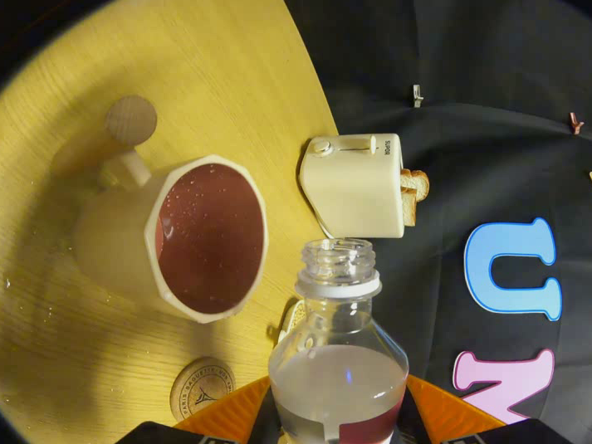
Input: How far from the camera would you say point (321, 298) is? Answer in a sentence.
Output: Relative to the camera, point (321, 298) sits at a depth of 3.7 inches.
Input: What depth would a depth sensor at the camera report for the cream toaster @ (354, 186)? Answer in a sentence.
Output: The cream toaster @ (354, 186) appears at a camera distance of 15.5 inches.
Input: Not the pixel distance, the real one: how far is the cream toaster @ (354, 186) from point (344, 148)? Answer in a sentence.
Output: Point (344, 148) lies at a distance from the cream toaster @ (354, 186) of about 3.0 inches.
